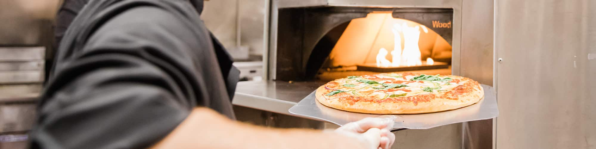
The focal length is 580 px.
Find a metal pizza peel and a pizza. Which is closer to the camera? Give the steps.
Metal pizza peel: at (403, 120), depth ≈ 110.5 cm
Pizza: at (400, 93), depth ≈ 130.3 cm
Compare the depths: 110.5 < 130.3
Answer: metal pizza peel
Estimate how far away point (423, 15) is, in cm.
153.5
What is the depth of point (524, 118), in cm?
135.2
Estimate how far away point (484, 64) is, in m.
1.436
